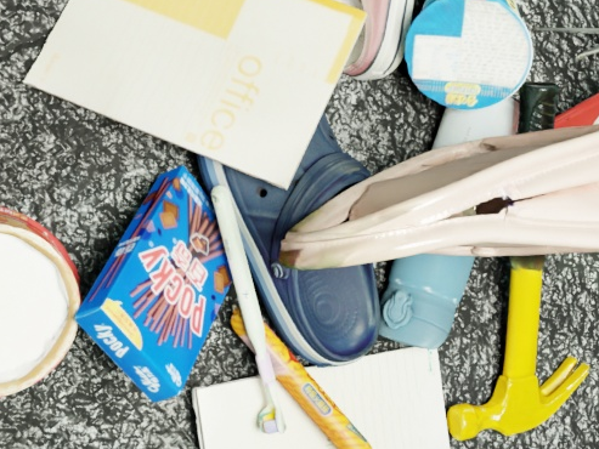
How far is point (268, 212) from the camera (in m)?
0.783
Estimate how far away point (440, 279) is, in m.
0.874
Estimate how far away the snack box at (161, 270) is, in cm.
77.5
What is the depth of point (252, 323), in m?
0.802
